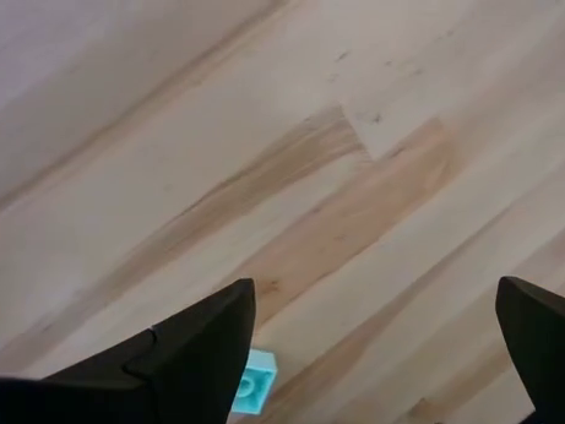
**Tell me how to nudge the arm so it's aiming right at the teal brick. Answer in a sentence.**
It needs 6.3 centimetres left and 11.5 centimetres down.

**How far forward, along the gripper's axis, is the teal brick from the tips of the jaws? Tell me briefly.**
Around 9.3 centimetres to go.

